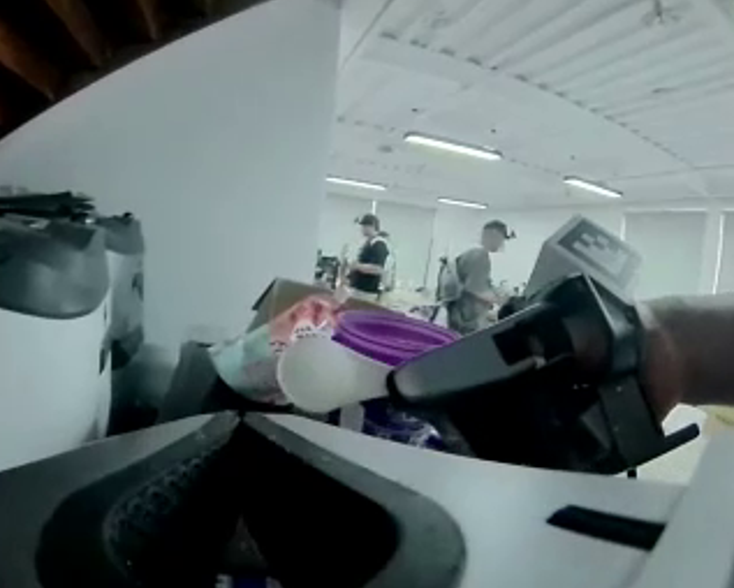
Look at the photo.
Q: the spot at pixel <12, 325> vs the spot at pixel <533, 237>, which is further away
A: The spot at pixel <533, 237>
Q: Check: the spot at pixel <112, 98> nearer than 60 cm to camera? Yes or no?
A: No
Q: Along the viewing direction, how far away is the spot at pixel <445, 424>?
A: Around 21 cm
Q: Please report the distance between the lens and the spot at pixel <531, 93>.
A: Around 289 cm
Q: Need depth of the spot at pixel <452, 100> from the camera.
A: Around 312 cm
Q: How far apart, point to point, are the spot at pixel <531, 93> and the spot at pixel <147, 202>?
A: Around 322 cm
